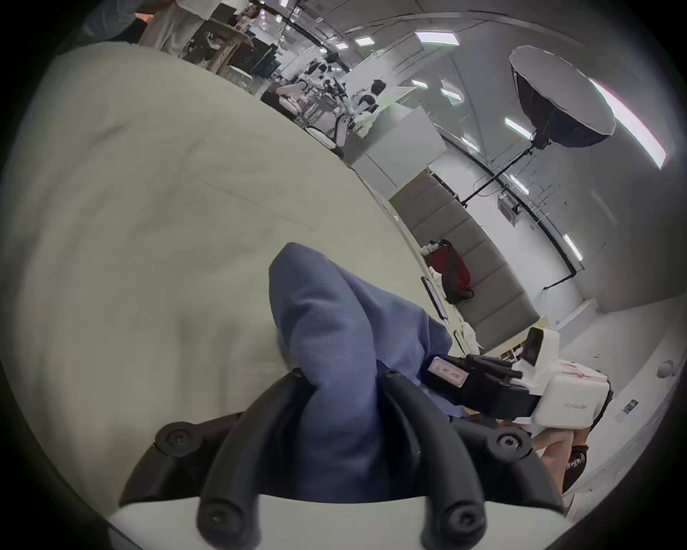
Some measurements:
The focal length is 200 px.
How far off is the spot at (372, 134) from whoever took this picture, in meters?
2.83
depth from camera for the spot at (383, 271)
[meters]
0.40
How far into the scene is the spot at (395, 111), counting from the camera, in meters?
2.63
Distance from the spot at (489, 139) to the spot at (372, 134), in meters?
5.77
Tell me the distance from the camera to the spot at (488, 192). [meters]
5.51
Who's farther from the camera here, the spot at (206, 346) or the spot at (489, 139)?
spot at (489, 139)
Distance of the spot at (258, 306) from the lens, in meters?
0.14
